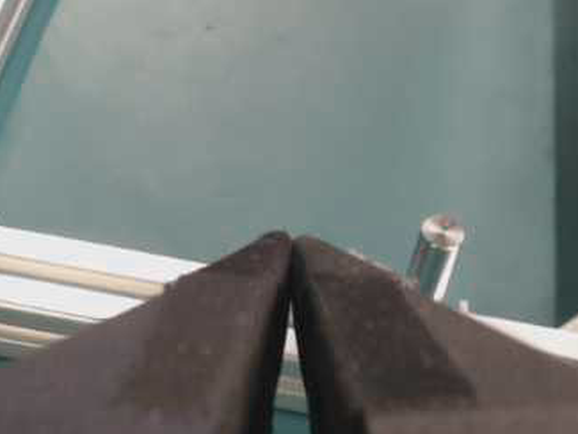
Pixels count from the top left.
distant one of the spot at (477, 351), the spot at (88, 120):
the spot at (88, 120)
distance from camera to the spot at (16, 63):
453 mm
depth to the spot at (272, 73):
468 mm
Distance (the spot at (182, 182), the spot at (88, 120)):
48 mm
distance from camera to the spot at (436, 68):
483 mm
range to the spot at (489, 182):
444 mm
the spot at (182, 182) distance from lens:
424 mm
